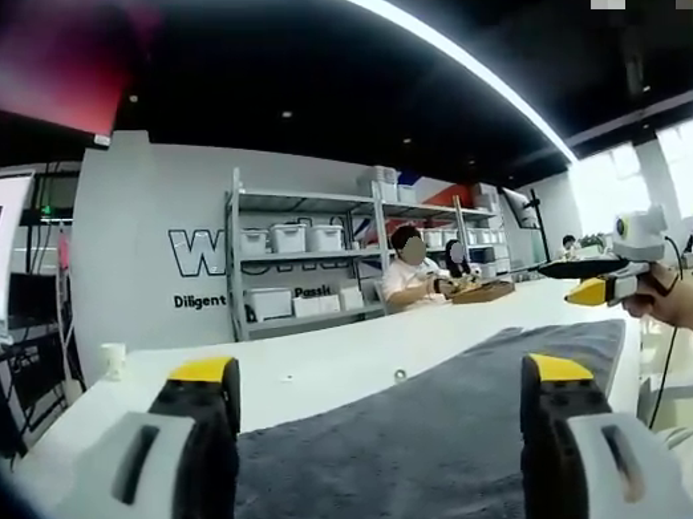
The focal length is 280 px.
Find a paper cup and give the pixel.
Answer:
(114, 359)

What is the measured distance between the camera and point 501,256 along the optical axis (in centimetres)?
456.2

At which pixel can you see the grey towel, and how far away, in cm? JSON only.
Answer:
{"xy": [413, 450], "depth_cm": 23.2}

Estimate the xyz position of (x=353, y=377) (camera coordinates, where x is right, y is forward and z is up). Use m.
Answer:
(0.010, 0.532, -0.239)

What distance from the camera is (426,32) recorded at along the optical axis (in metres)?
1.434

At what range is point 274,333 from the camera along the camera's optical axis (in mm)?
2845

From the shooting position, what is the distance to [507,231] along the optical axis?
5737mm

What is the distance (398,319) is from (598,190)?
19.160 feet

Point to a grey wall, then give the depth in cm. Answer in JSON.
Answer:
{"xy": [146, 251], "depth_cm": 220.5}

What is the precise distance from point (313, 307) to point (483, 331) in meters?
2.058

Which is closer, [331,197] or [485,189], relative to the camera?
[331,197]

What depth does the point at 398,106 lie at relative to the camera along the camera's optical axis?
2.826 metres

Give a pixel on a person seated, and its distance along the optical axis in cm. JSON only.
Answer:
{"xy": [409, 275], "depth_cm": 190.0}

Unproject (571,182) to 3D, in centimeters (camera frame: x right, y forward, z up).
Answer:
(487.6, 447.4, 159.8)

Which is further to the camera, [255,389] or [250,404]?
[255,389]

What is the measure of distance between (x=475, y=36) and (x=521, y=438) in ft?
9.971

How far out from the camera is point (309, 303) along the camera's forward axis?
2.614m

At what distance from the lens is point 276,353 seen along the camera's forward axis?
0.825m

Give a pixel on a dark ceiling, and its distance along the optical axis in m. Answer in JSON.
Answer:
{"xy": [345, 92], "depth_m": 2.499}

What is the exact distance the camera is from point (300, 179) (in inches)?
130.34

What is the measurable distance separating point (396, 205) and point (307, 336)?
2.400 m

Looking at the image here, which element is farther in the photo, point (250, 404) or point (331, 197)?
point (331, 197)

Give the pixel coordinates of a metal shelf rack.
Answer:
(306, 264)
